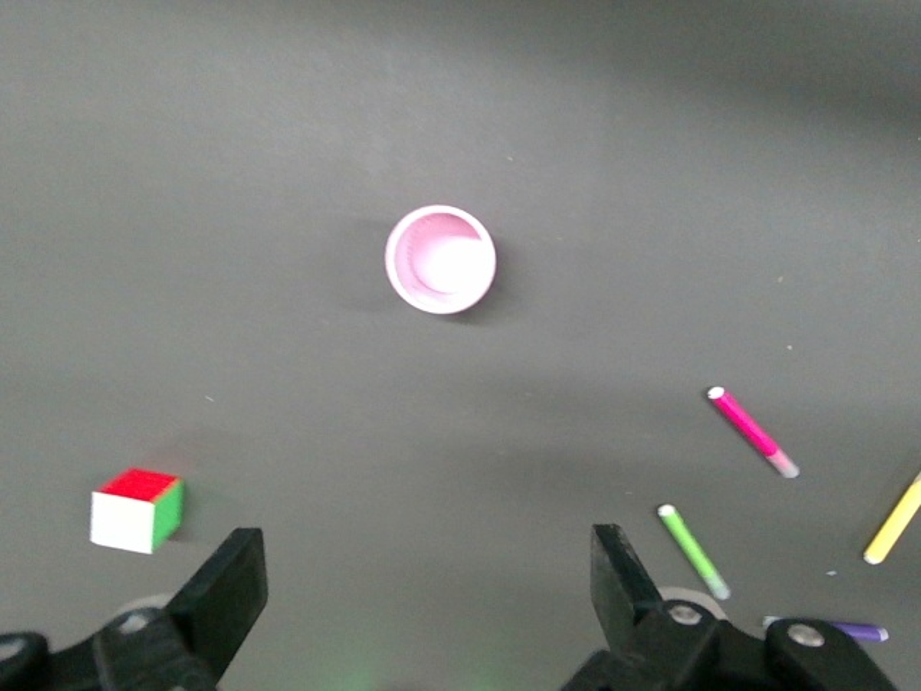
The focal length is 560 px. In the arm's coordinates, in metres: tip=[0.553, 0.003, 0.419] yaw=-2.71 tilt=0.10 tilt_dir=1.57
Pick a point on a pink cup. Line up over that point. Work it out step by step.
Pink cup: at (439, 258)
Where the gripper would land: (473, 337)
Error right in the image ≈ -0.031 m
Error up in the image ≈ 0.081 m
Image right, in the arm's axes = (cos(yaw), sin(yaw)) = (cos(-2.71), sin(-2.71)) = (-0.908, -0.418)
Image up, in the arm's axes = (-sin(yaw), cos(yaw)) = (0.418, -0.908)
Move = error right × image right + error up × image up = -0.031 × (-0.908, -0.418) + 0.081 × (0.418, -0.908) = (0.062, -0.061) m
New position = tip + move = (0.553, 0.003) + (0.062, -0.061) = (0.615, -0.058) m
Distance to move = √(0.062² + (-0.061)²) = 0.087 m
Lined up to begin with (within 0.02 m)? 0.087 ≥ 0.02, so no
